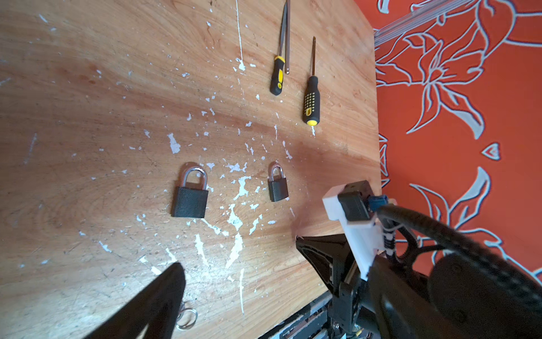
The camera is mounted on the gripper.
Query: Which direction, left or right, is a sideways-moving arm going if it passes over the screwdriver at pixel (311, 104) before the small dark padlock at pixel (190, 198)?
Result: left
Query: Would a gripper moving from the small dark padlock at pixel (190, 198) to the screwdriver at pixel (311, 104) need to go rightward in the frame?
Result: yes
